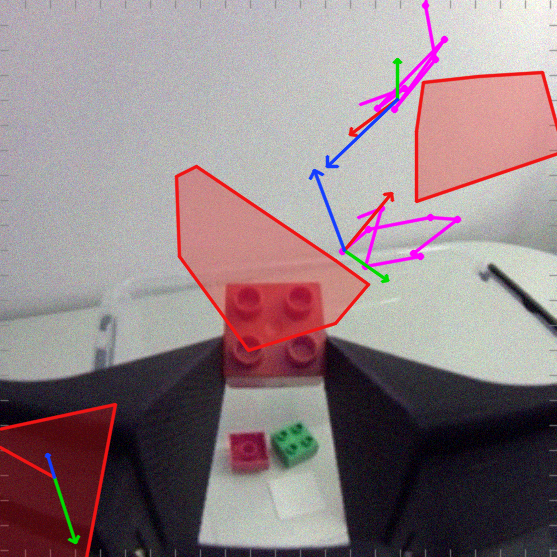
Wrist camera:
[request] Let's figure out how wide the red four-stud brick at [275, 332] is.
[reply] approx. 31 millimeters
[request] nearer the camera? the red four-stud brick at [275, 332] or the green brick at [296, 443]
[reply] the red four-stud brick
